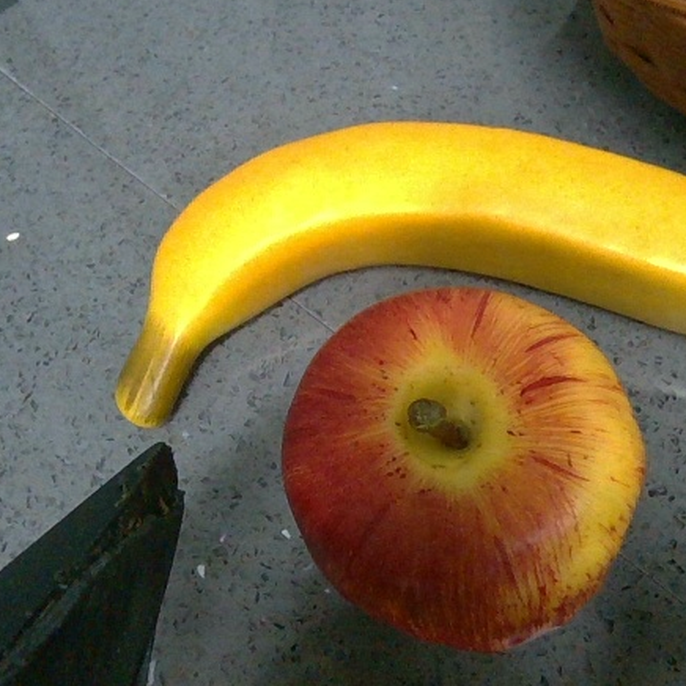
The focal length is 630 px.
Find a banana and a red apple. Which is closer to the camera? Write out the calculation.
Banana: pixel (494, 222), depth ~ 16.5 cm
Red apple: pixel (466, 460), depth ~ 10.5 cm
Compare the depths: 10.5 < 16.5
Answer: red apple
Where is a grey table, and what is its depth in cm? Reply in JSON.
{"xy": [10, 326], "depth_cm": 20.5}
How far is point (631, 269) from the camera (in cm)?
15.7
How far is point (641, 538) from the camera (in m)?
0.152
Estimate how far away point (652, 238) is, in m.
0.155
